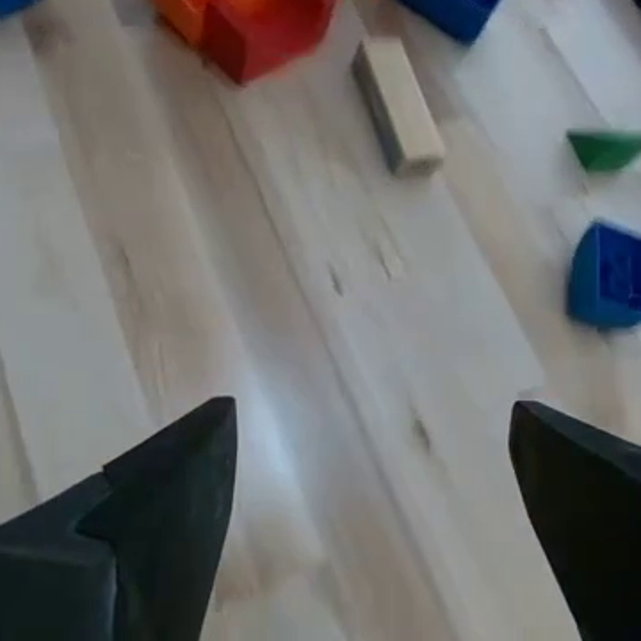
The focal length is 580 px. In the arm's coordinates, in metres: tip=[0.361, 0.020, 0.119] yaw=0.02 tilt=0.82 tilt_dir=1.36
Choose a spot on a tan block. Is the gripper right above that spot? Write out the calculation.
Tan block: pixel (399, 104)
Spot straight below the gripper: (276, 504)
Error right in the picture: about 0.053 m
Error up in the picture: about 0.194 m
Picture right, in the arm's axes = (cos(yaw), sin(yaw)) = (cos(0.02), sin(0.02)) = (1.000, 0.020)
Picture up, in the arm's axes = (-sin(yaw), cos(yaw)) = (-0.020, 1.000)
Move = error right * picture right + error up * picture up = 0.053 * (1.000, 0.020) + 0.194 * (-0.020, 1.000) = (0.049, 0.195) m
Target = tip + move = (0.361, 0.020) + (0.049, 0.195) = (0.410, 0.215) m
Distance to move = sqrt(0.049^2 + 0.195^2) = 0.201 m
Lined up (within 0.02 m)? 0.201 >= 0.02, so no
